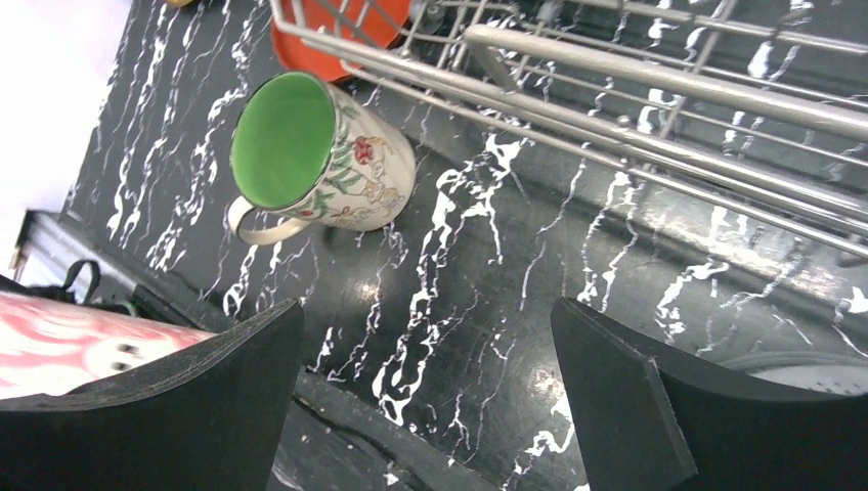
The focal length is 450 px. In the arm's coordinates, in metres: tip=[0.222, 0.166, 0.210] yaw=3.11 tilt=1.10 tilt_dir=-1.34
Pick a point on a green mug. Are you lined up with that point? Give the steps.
Green mug: pixel (299, 125)
Where the gripper would land if lowered vertically: (550, 313)
Offset right in the image ≈ -0.178 m
Offset up in the image ≈ 0.152 m
Image right, in the arm's axes = (cos(yaw), sin(yaw)) = (cos(3.11), sin(3.11)) = (-1.000, 0.032)
Image up, in the arm's axes = (-sin(yaw), cos(yaw)) = (-0.032, -1.000)
Move = offset right × image right + offset up × image up = -0.178 × (-1.000, 0.032) + 0.152 × (-0.032, -1.000) = (0.173, -0.158) m
Goal = tip + move = (0.222, 0.166) + (0.173, -0.158) = (0.395, 0.008) m
Distance to move = √(0.173² + (-0.158)²) = 0.234 m
Lined up (within 0.02 m)? 0.234 ≥ 0.02, so no
